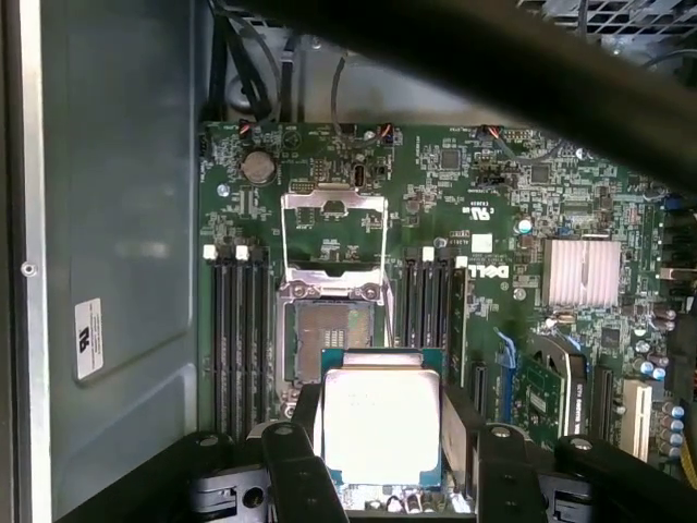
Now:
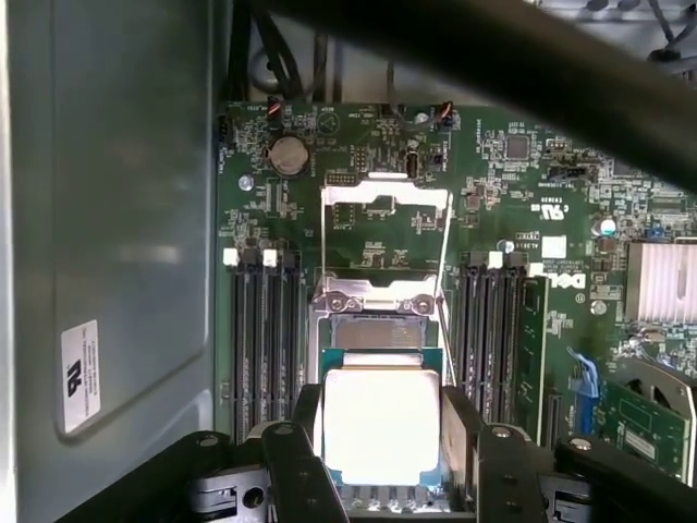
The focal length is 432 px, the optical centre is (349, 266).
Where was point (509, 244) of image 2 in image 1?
[442, 241]
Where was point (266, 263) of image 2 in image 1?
[238, 257]
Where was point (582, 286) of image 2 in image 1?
[505, 275]
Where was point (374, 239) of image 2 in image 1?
[330, 236]
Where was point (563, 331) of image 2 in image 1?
[490, 314]
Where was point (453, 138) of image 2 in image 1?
[396, 152]
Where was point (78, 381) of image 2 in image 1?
[87, 342]
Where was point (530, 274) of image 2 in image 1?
[457, 265]
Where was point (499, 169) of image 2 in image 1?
[435, 178]
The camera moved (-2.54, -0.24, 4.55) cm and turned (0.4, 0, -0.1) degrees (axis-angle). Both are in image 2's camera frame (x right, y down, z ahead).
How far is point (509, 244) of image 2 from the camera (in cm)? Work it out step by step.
Same point in image 1: (442, 241)
Lens distortion: small
Without the rotation = (442, 241) rotated by (-0.4, 0, 0.1) degrees = (442, 244)
Shift in x = 442 - 509 = -67 px
Pixels from centre = 442 - 349 = 93 px
Depth = (focal length * move right - pixels from centre * move ahead) / shift = (432 * (-2.54) - 93 * 4.55) / (-67) = (-1097.28 - 423.15) / (-67) = -1520.43 / (-67) = 22.7 cm
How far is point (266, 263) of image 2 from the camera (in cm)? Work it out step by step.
Same point in image 1: (238, 257)
Lens distortion: small
Without the rotation = (238, 257) rotated by (-0.4, 0, 0.1) degrees = (238, 260)
Shift in x = 238 - 266 = -28 px
Pixels from centre = 238 - 349 = -111 px
Depth = (focal length * move right - pixels from centre * move ahead) / shift = (432 * (-2.54) - (-111) * 4.55) / (-28) = (-1097.28 - (-505.05)) / (-28) = -592.23 / (-28) = 21.2 cm
